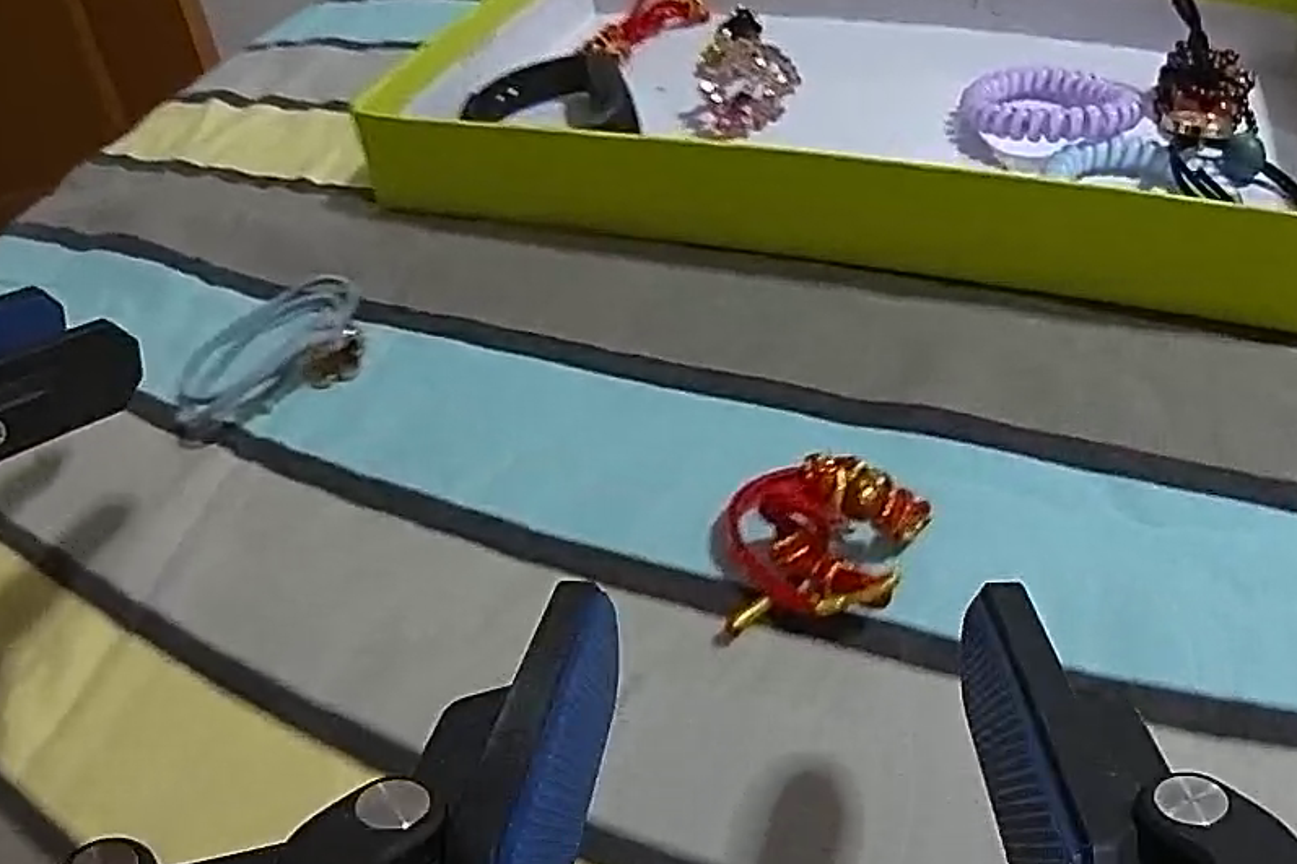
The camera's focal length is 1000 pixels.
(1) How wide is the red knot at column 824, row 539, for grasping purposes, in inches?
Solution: About 1.5in.
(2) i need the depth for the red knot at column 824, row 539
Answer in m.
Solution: I'd estimate 0.176m.
